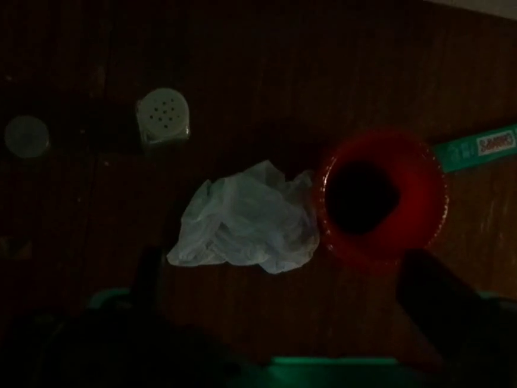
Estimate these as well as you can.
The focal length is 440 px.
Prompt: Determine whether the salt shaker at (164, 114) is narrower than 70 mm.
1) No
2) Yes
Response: 2

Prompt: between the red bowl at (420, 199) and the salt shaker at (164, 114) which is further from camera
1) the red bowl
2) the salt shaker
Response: 1

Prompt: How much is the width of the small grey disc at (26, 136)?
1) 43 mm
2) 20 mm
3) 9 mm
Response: 1

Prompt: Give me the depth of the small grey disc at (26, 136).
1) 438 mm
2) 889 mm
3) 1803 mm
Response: 1

